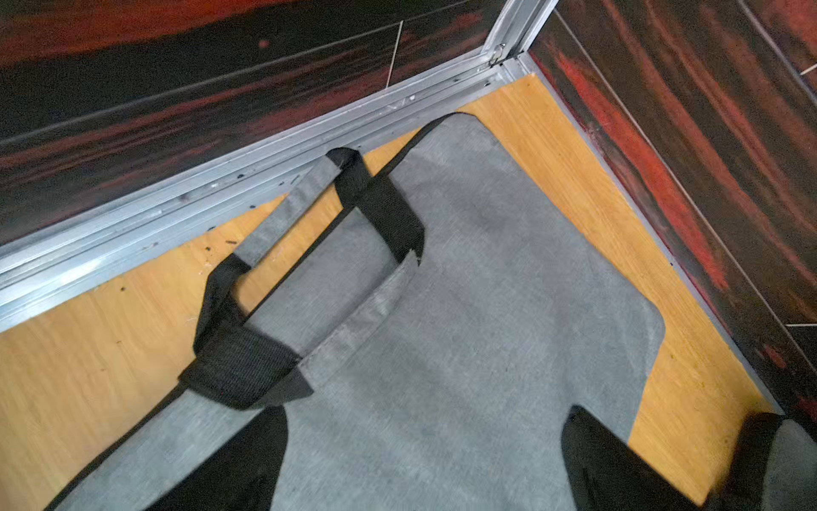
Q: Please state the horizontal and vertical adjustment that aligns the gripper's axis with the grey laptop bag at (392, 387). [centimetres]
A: left 1.3 centimetres, then down 7.2 centimetres
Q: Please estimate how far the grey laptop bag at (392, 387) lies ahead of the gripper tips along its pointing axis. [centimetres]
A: 7.1 centimetres
